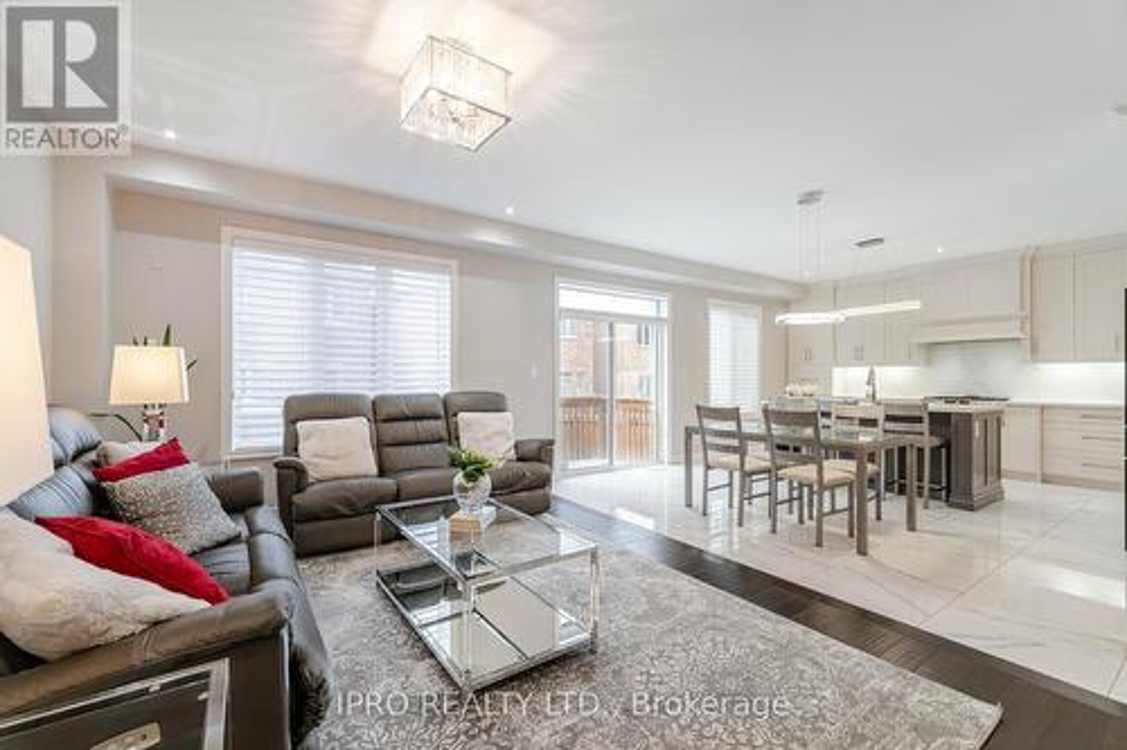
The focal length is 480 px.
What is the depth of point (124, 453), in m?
2.364
